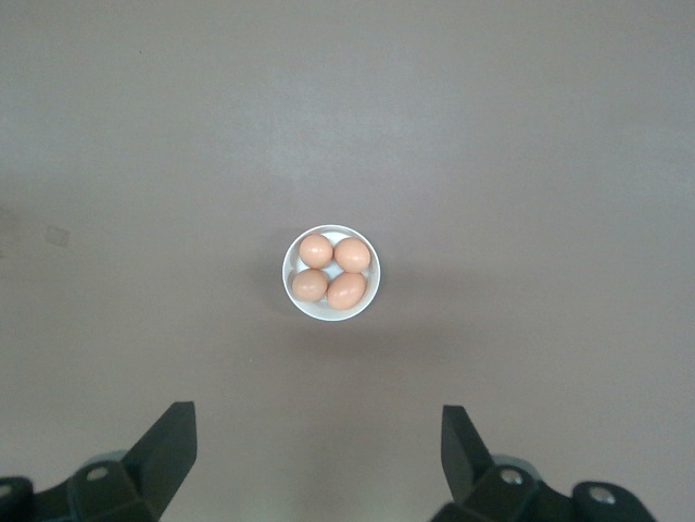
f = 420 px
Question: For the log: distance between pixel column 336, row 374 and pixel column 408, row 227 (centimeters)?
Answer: 22.5 cm.

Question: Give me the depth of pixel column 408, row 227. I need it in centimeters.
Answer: 55.0 cm.

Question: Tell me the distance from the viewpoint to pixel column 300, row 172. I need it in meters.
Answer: 0.538 m.

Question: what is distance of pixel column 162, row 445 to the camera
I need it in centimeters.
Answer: 12.2 cm.

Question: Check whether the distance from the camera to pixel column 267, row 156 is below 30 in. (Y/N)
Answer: Y.

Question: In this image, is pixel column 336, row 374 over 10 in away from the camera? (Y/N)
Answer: Y.

